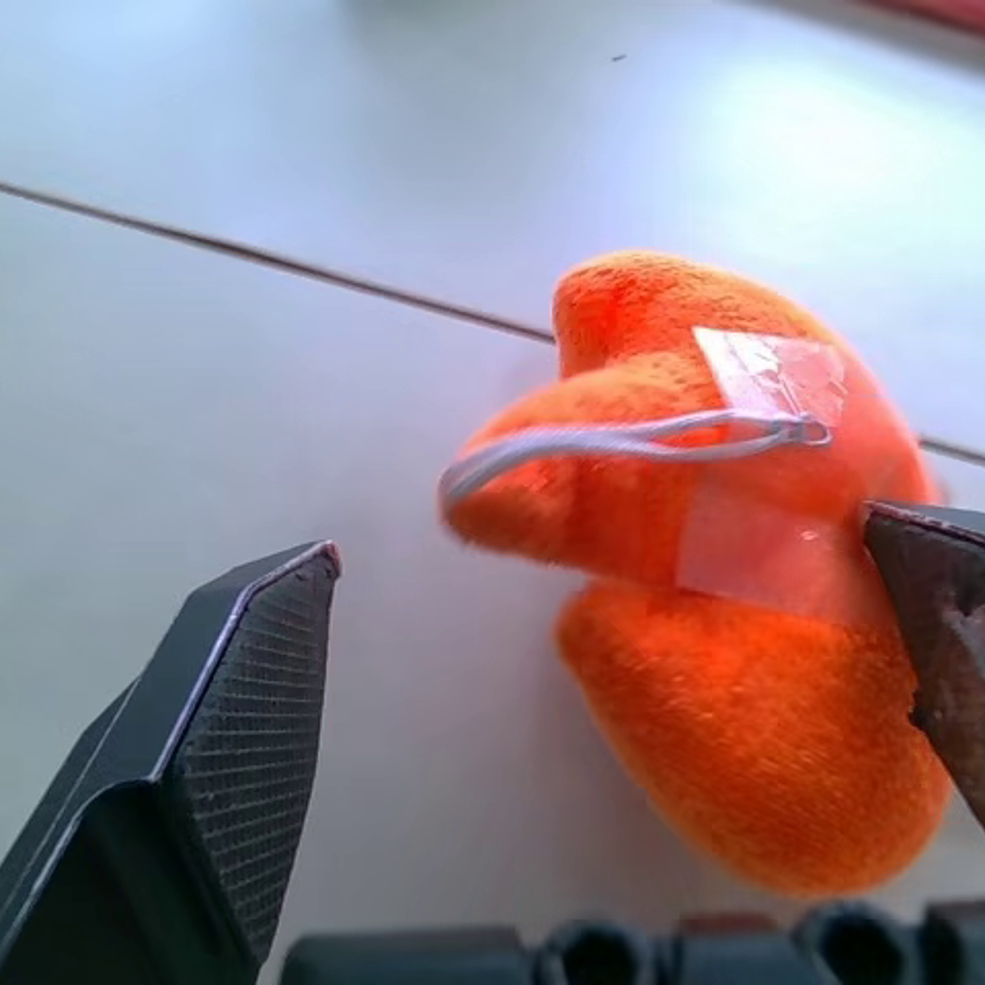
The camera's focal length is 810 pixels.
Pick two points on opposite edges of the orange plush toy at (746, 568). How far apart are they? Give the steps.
Physical size ≈ 9.2 cm
Opposite edges: (554, 305), (934, 827)
Size in pixels = √((934 - 554)² + (827 - 305)²) = 646 px
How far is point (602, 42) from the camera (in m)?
0.24
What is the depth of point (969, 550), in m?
0.08
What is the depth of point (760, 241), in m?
0.20
